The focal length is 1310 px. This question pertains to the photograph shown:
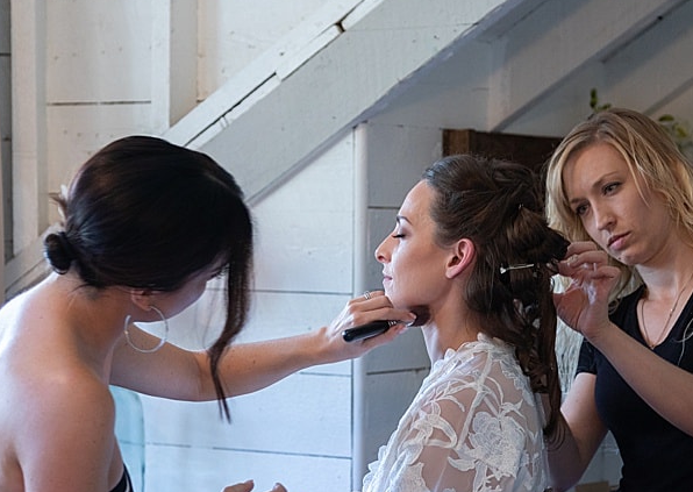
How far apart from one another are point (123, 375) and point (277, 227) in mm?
414

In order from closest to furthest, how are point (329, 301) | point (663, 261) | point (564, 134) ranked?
1. point (663, 261)
2. point (329, 301)
3. point (564, 134)

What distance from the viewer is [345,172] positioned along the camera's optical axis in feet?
6.41

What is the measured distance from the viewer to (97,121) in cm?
203

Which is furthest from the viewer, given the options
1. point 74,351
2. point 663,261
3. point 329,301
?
point 329,301

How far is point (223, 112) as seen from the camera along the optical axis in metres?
1.96

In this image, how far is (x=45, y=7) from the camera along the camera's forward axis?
2.02 meters

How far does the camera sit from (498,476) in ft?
4.45

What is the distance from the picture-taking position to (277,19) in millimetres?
1968

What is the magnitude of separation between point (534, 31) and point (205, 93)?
55 cm

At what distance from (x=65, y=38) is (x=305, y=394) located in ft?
2.14

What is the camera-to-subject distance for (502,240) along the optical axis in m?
1.50

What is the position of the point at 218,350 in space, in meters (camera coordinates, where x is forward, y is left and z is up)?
(1.59, 0.15, -0.13)

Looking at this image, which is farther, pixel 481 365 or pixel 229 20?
pixel 229 20

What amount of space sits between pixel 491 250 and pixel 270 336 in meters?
0.59

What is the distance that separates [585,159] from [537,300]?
0.81ft

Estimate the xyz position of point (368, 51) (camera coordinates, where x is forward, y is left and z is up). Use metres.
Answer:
(1.89, -0.03, 0.28)

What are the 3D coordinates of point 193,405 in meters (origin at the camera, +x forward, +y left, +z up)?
(2.05, 0.24, -0.25)

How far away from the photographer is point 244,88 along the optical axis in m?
1.95

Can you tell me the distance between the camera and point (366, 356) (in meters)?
1.95

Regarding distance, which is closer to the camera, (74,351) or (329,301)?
(74,351)

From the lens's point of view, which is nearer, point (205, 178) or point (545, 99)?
point (205, 178)

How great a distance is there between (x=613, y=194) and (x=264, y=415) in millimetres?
677
